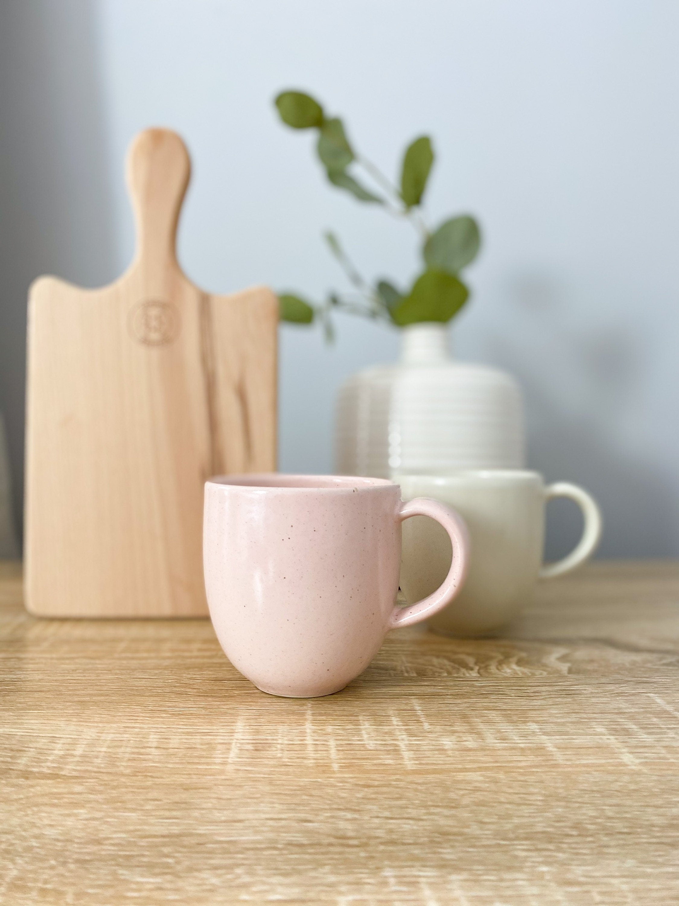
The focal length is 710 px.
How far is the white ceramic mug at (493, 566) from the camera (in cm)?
51.5
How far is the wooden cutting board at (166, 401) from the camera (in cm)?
57.3
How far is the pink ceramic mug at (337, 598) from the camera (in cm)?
39.2
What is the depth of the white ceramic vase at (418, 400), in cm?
71.2
